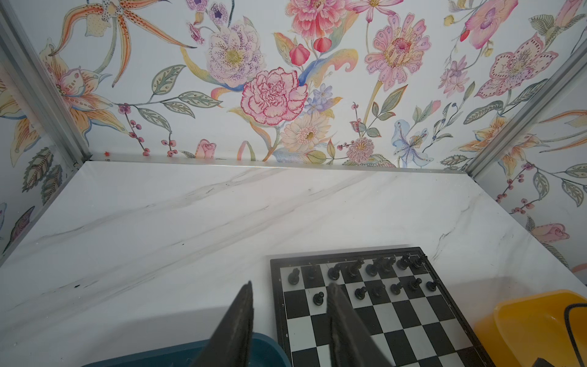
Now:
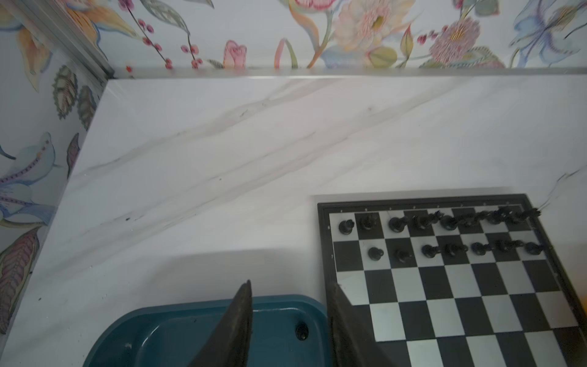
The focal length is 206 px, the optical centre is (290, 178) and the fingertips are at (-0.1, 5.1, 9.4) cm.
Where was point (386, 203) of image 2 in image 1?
[325, 257]
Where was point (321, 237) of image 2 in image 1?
[273, 289]
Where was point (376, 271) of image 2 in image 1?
[320, 315]
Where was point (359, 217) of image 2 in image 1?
[304, 270]
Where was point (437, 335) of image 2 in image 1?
out of view
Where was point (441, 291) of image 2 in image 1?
[373, 327]
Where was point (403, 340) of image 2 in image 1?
out of view
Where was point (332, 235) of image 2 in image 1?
[283, 286]
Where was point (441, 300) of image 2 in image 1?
[374, 336]
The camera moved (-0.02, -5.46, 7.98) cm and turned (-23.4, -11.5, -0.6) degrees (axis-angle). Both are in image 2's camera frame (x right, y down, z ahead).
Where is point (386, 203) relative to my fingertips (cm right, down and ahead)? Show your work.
Match in image 1: (325, 257)
Lens distortion: small, but non-square pixels can throw off triangulation
Estimated depth: about 29.8 cm
Right of the camera: about 13.9 cm
Down from the camera: about 3.4 cm
Offset = (right, down, depth) - fingertips = (13.9, 3.4, 29.8) - (-0.1, 5.1, 9.4) = (14.0, -1.7, 20.4) cm
Between the fingers? no
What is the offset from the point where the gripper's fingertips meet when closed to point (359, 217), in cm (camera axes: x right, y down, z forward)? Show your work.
Match in image 1: (304, 270)
Lens distortion: small, but non-square pixels can throw off triangulation
Estimated depth: about 29.2 cm
Right of the camera: about 9.8 cm
Down from the camera: about 5.2 cm
Offset = (right, down, depth) - fingertips = (9.8, 5.2, 29.2) - (-0.1, 5.1, 9.4) = (9.9, 0.1, 19.8) cm
Between the fingers? no
